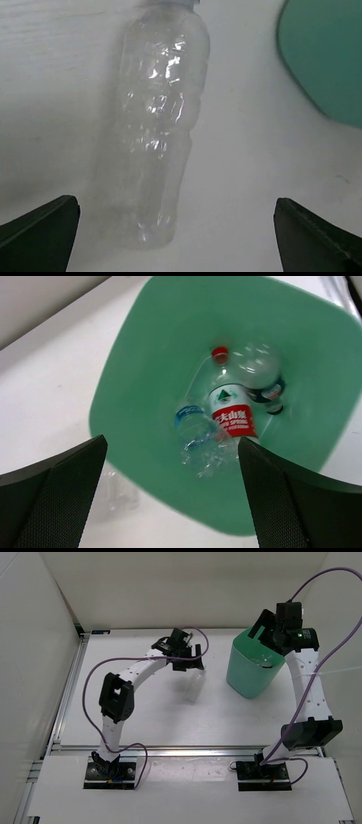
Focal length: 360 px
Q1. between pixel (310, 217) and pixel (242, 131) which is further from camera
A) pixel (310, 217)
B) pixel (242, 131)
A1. B

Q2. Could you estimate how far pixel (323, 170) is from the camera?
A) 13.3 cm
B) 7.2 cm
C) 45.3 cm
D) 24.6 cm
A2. C

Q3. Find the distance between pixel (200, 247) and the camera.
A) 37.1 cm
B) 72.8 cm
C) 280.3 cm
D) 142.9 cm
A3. A

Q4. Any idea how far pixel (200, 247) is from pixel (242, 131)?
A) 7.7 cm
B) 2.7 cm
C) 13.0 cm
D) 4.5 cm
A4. C

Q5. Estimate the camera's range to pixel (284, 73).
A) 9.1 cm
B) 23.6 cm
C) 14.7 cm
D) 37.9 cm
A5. D

